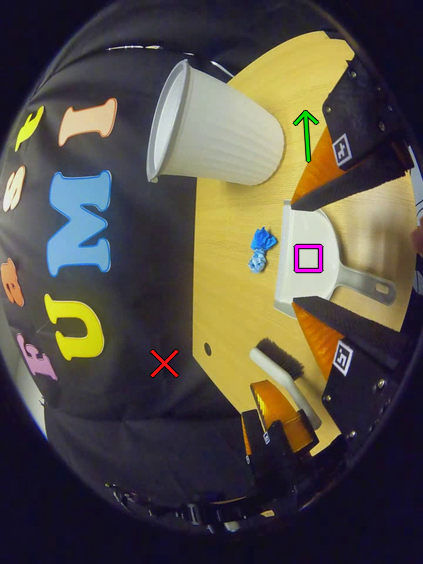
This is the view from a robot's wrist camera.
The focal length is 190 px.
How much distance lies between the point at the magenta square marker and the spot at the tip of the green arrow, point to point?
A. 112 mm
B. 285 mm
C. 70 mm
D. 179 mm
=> B.
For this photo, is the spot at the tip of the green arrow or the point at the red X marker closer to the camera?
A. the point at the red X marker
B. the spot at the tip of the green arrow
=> B.
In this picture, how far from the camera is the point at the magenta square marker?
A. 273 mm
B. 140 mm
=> A.
